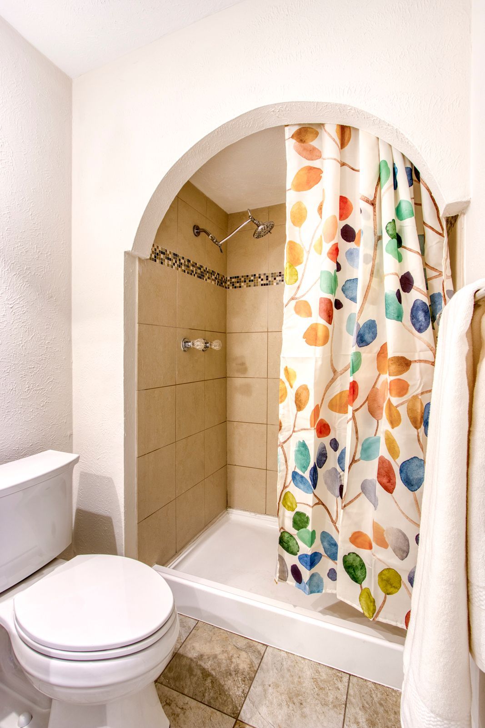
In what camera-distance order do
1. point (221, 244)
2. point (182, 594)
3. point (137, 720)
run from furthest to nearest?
point (221, 244)
point (182, 594)
point (137, 720)

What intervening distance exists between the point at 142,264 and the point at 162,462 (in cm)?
95

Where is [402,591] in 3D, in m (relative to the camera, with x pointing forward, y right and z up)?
(1.16, 0.54, -0.78)

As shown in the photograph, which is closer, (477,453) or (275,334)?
(477,453)

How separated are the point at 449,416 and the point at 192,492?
1643 mm

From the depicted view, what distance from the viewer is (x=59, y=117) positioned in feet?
4.83

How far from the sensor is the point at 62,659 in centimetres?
81

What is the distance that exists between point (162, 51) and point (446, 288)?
1407mm

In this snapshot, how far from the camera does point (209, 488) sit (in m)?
2.16

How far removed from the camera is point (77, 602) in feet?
3.14

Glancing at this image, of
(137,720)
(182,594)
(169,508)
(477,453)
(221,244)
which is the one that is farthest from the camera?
(221,244)

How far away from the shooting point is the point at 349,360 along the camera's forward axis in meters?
1.29

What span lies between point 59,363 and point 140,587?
37.4 inches

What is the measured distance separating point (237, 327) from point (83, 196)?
1.17 meters

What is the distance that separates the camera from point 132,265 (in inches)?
57.7

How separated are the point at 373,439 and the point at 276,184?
1509mm

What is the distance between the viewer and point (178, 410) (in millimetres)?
1817

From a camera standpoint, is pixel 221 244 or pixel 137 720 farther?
pixel 221 244

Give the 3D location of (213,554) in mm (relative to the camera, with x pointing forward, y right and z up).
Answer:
(1891, -162, -1062)

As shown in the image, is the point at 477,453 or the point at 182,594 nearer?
the point at 477,453

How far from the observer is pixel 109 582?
104 centimetres

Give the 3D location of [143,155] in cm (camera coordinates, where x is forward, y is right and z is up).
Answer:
(137, -40, 84)

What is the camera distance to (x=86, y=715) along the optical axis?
93cm
